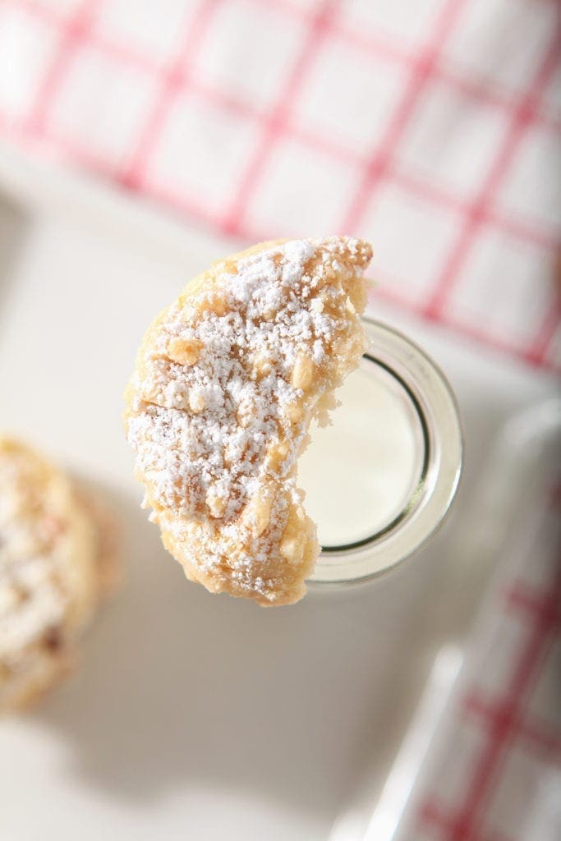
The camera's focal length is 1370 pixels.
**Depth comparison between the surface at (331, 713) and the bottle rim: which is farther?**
The surface at (331, 713) is the farther one.

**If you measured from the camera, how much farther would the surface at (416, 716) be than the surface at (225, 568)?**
8.1 centimetres more distance.

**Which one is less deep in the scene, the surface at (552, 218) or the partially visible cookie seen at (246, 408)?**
It looks like the partially visible cookie seen at (246, 408) is nearer.

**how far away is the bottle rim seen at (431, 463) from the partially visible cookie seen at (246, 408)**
Best guess: 4.7 centimetres.

